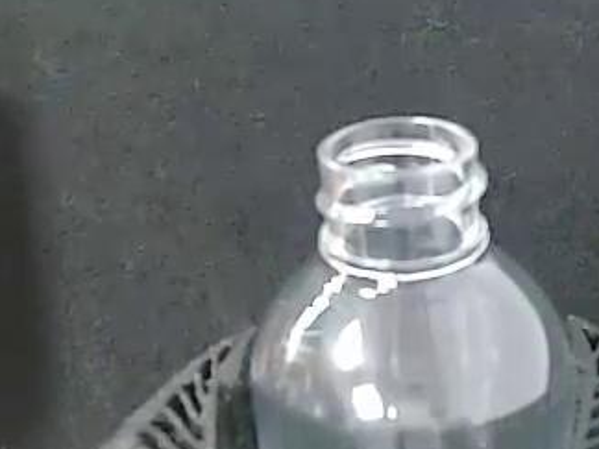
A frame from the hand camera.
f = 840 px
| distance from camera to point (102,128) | 29.7 cm |
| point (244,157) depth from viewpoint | 28.0 cm |
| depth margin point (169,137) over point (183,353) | 3.9 cm |
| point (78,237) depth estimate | 27.8 cm |
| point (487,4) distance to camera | 29.0 cm |
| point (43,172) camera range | 29.3 cm |
